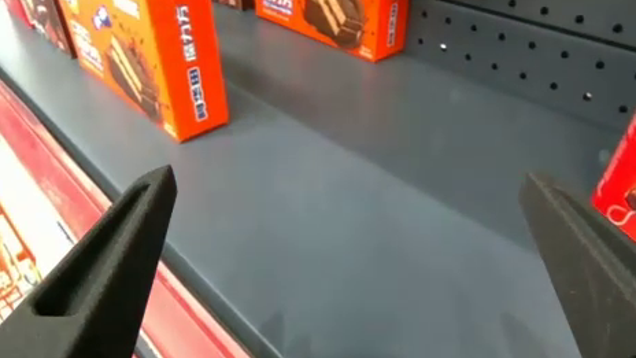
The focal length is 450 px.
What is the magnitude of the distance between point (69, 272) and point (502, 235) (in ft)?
0.626

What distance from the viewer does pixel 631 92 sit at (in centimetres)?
30.7

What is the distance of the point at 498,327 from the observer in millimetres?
180

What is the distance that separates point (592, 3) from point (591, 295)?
0.949ft

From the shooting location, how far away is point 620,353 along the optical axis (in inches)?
3.19

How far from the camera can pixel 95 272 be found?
0.087 m

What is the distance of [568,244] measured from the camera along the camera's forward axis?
0.099 m

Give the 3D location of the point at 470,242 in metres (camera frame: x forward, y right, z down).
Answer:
(0.214, 0.074, 0.030)

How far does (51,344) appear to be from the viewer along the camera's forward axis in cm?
6.9

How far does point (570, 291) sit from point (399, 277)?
0.106m

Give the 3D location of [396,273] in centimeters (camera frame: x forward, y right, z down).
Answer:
(20.2, 3.6, 4.3)

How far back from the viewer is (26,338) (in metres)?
0.070

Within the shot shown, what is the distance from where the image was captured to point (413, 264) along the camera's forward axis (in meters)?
0.206

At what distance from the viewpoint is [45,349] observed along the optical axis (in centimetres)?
6.8

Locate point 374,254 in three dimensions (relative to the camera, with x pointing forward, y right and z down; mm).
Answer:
(211, 27, 36)
